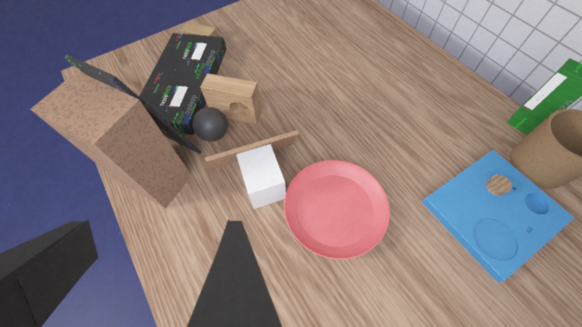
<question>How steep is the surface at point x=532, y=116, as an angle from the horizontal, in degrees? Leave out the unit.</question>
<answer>90</answer>
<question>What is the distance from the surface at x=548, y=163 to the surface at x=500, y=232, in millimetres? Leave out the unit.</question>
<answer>113</answer>
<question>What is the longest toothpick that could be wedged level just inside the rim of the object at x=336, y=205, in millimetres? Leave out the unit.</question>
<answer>141</answer>
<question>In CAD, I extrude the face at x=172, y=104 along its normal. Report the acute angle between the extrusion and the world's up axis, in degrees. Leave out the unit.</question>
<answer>0</answer>
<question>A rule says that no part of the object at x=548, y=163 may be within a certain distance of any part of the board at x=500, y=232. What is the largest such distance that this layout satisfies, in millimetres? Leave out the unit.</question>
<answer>7</answer>
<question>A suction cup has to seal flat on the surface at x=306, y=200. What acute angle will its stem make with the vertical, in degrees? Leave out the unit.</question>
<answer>0</answer>
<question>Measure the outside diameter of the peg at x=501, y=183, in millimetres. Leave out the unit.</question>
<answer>27</answer>
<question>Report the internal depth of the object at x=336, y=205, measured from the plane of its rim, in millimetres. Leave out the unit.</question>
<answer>13</answer>
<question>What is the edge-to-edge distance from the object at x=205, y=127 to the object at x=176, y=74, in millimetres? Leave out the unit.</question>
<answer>7</answer>
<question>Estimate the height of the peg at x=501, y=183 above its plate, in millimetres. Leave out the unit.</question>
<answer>12</answer>
